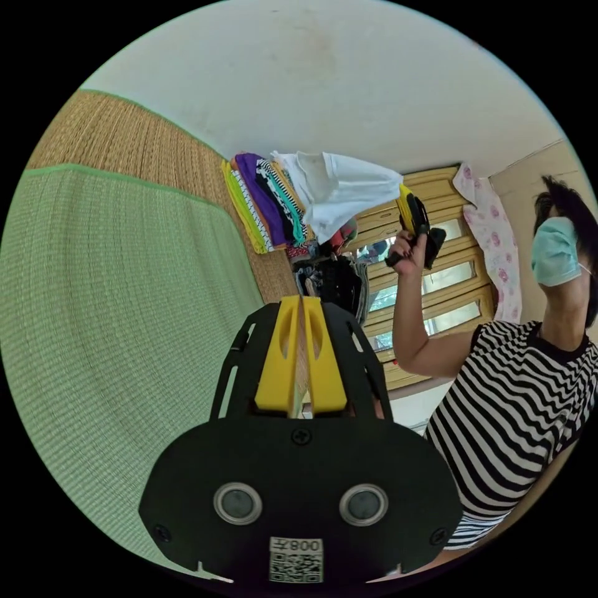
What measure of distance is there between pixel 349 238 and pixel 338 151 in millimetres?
451

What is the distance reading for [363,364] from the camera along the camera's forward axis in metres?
0.07

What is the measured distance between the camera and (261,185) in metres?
0.48

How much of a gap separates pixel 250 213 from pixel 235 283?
10.55 inches

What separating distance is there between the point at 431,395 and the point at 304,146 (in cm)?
206.7

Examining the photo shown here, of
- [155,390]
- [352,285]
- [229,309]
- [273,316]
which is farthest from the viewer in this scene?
[352,285]

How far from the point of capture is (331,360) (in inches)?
3.04

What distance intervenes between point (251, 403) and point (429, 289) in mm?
1504

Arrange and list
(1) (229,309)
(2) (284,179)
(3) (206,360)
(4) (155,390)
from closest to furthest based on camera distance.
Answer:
1. (4) (155,390)
2. (3) (206,360)
3. (1) (229,309)
4. (2) (284,179)

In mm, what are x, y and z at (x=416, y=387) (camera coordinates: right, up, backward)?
(1089, -795, -1363)

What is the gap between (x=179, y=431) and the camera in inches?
6.47

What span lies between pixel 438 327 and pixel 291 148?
1.57 m

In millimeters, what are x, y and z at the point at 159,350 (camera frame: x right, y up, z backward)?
(-194, -62, -188)

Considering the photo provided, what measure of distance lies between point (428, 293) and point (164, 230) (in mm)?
1539

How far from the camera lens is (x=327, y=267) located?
0.83 m

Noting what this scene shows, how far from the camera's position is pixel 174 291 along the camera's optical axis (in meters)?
0.24

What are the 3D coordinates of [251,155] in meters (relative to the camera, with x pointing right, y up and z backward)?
(-0.170, 0.494, -0.444)

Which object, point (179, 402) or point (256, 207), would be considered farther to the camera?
point (256, 207)

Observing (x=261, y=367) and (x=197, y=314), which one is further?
(x=197, y=314)

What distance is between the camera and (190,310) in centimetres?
25.7

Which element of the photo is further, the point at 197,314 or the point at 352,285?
the point at 352,285

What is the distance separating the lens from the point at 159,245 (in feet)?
0.72

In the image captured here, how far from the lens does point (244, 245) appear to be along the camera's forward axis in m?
0.50
